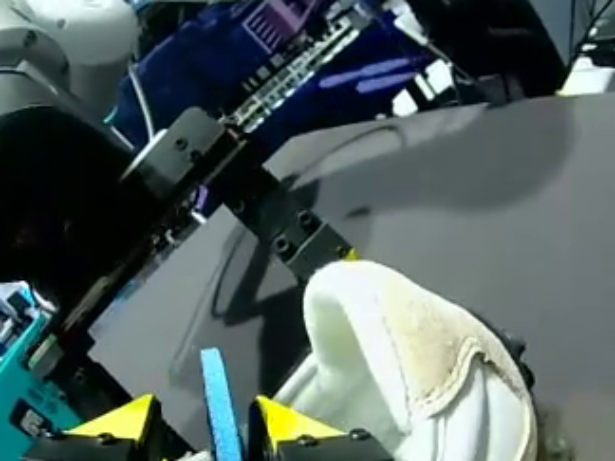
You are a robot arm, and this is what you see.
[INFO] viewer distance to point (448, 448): 72 mm.
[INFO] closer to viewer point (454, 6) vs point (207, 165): Point (207, 165).
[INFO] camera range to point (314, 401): 124 mm.
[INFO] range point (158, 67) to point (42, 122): 2321 mm.
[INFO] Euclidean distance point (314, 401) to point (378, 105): 2741 mm.
